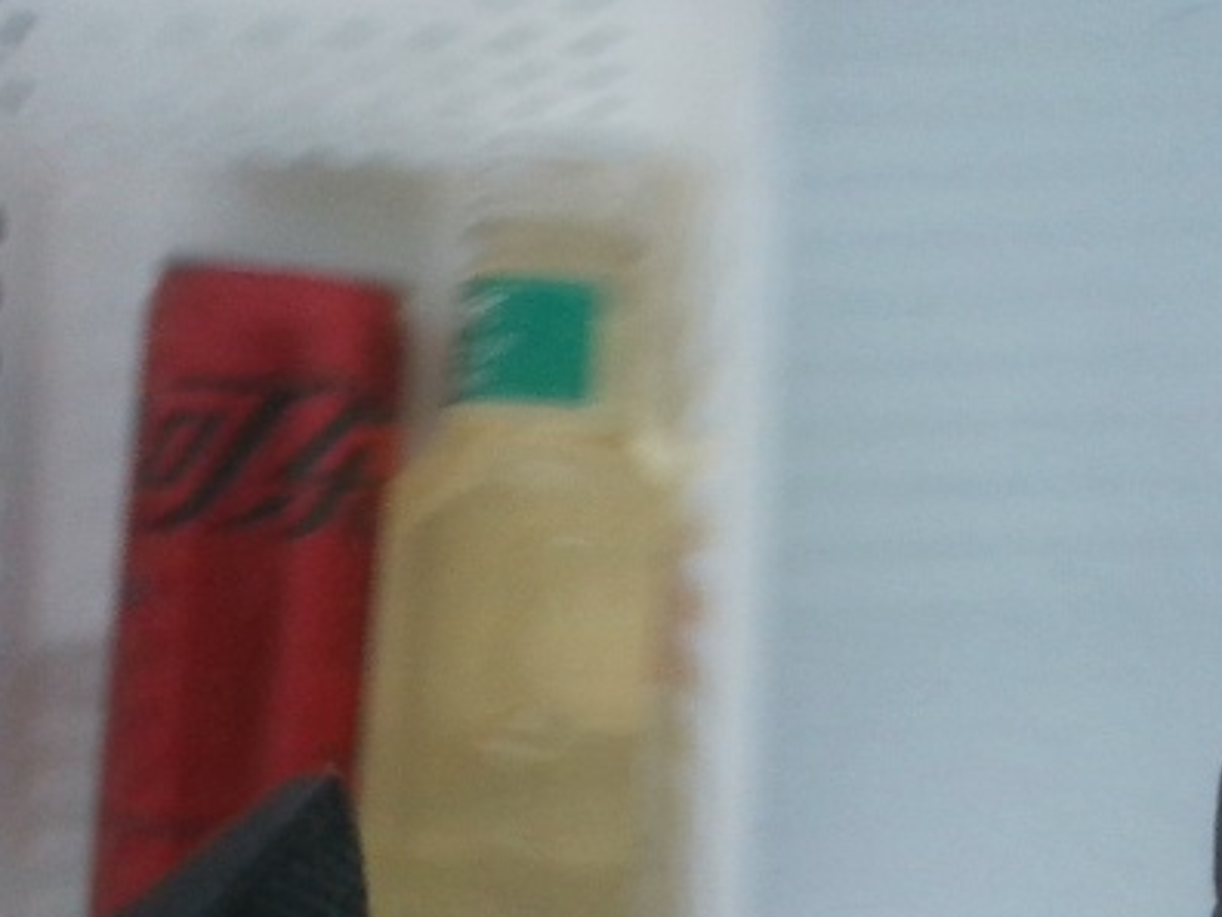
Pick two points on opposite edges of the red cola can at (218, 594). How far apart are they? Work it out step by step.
Real size: about 5.0 cm
Edge pixels: (124, 585), (366, 610)
Size in the image = sqrt((366 - 124)^2 + (610 - 585)^2) = 243 px
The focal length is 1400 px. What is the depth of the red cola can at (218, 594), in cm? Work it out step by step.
Depth = focal length * real size / size in the image = 1400 * 5.0 / 243 = 28.8 cm
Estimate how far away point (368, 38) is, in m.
0.26
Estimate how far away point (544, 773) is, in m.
0.30
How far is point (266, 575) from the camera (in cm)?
29.0
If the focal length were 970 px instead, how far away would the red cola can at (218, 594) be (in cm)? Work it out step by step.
Depth = focal length * real size / size in the image = 970 * 5.0 / 243 = 20.0 cm
